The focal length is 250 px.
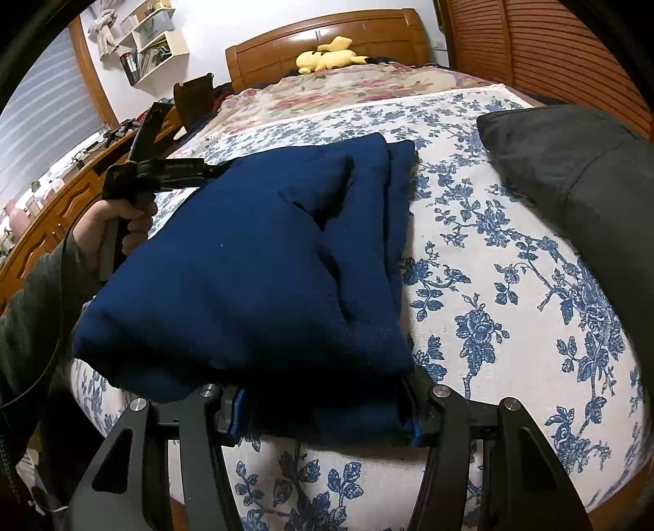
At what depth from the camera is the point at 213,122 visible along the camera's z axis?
3.415 feet

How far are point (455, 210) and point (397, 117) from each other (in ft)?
1.090

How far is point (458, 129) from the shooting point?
315 mm

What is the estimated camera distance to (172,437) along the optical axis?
61mm

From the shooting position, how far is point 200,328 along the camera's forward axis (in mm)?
91

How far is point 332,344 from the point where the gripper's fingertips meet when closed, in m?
0.044

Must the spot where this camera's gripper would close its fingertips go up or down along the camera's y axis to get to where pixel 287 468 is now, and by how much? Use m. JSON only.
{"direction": "down", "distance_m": 0.053}

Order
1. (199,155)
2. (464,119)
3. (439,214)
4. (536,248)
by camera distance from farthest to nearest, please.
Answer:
(199,155) → (464,119) → (439,214) → (536,248)

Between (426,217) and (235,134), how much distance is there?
0.672 metres

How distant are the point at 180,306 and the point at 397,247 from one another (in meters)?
0.131

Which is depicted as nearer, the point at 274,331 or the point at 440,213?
the point at 274,331

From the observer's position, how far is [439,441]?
5.3 centimetres

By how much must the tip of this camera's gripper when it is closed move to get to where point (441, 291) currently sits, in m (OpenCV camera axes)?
(0.066, -0.028, 0.007)

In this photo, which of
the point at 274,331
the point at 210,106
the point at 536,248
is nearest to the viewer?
the point at 274,331

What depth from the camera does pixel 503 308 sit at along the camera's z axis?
4.55 inches

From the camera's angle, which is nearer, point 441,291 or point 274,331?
point 274,331

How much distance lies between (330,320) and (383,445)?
61 millimetres

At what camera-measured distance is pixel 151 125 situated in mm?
201

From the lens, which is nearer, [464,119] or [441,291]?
[441,291]

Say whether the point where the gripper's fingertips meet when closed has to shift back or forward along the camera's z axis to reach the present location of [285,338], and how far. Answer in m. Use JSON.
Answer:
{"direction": "back", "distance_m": 0.043}

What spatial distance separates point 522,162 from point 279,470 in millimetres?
275

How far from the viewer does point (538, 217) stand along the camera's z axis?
6.02 inches

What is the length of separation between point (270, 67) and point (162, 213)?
1.663 meters

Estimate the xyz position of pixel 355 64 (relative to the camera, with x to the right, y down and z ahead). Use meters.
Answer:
(0.179, -1.298, 1.126)

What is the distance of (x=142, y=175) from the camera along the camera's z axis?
199 millimetres

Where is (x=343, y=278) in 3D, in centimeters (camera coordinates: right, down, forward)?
(0.8, 0.1, 12.0)

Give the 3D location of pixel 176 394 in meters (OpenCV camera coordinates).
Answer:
(-0.076, 0.060, 0.102)
